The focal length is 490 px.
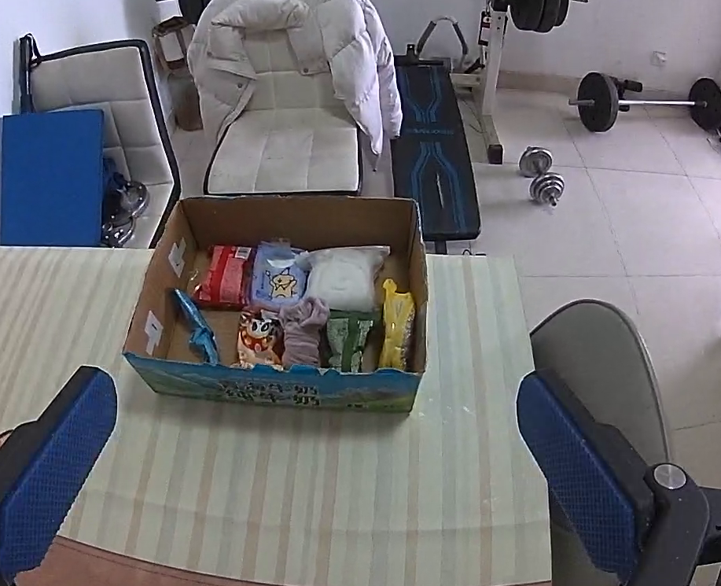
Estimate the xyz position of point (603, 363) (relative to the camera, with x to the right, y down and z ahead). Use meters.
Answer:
(0.287, 0.090, 0.522)

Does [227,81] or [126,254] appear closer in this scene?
[126,254]

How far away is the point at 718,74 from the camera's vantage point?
1.91m

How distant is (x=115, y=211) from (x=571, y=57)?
2082 millimetres

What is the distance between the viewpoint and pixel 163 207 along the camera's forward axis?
1189 millimetres

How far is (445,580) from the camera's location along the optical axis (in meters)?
0.46

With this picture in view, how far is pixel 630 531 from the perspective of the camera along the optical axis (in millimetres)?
73

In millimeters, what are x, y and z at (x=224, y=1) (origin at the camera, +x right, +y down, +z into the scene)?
(-372, -808, 1143)

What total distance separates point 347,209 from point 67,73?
91.7 centimetres

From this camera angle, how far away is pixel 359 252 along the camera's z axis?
25.28 inches

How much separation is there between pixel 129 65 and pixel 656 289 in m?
1.77

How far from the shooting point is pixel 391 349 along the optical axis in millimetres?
555

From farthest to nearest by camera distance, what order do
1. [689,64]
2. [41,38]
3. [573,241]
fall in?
[689,64]
[573,241]
[41,38]

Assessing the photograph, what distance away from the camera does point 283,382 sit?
504mm

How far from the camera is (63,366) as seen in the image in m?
0.59

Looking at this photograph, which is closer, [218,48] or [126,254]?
[126,254]

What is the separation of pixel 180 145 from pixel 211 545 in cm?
182.6

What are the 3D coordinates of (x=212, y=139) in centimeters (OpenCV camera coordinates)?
(-47.6, -49.0, 146.6)

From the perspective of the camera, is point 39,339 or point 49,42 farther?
point 49,42

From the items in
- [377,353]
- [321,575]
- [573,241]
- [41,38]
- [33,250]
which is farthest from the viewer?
[573,241]

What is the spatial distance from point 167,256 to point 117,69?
70.4cm

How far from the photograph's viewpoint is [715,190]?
1775 mm

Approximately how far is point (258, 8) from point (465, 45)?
1.10 metres
